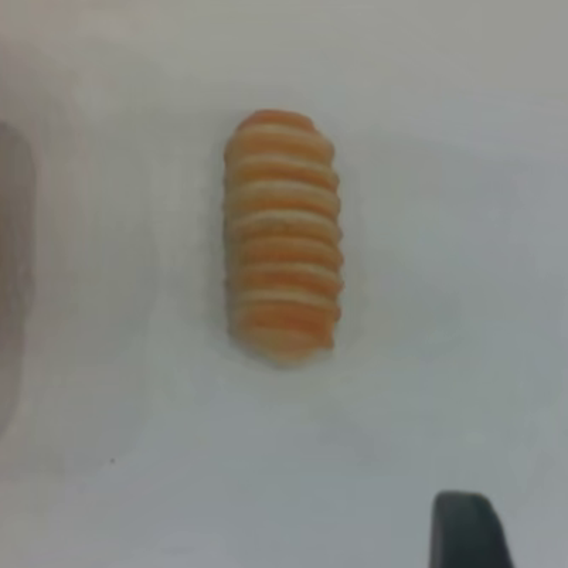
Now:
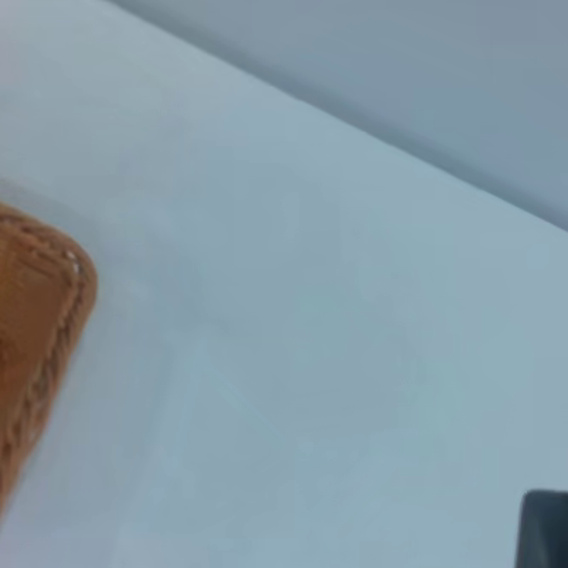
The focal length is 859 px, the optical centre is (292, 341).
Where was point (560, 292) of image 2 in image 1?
out of view
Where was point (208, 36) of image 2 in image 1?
out of view
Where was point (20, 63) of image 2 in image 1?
out of view
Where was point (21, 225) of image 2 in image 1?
out of view
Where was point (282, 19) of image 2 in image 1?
out of view
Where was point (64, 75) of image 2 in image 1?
out of view
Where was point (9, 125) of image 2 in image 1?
out of view
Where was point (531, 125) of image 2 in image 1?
out of view
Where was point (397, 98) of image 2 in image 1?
out of view
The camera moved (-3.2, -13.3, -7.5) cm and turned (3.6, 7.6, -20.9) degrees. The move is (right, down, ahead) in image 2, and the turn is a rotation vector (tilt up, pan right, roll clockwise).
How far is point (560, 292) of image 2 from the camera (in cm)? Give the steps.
Same point in image 1: out of view, so can't triangulate
Estimated depth: about 71.3 cm
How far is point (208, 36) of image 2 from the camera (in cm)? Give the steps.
Same point in image 1: out of view, so can't triangulate
Estimated depth: about 67.1 cm
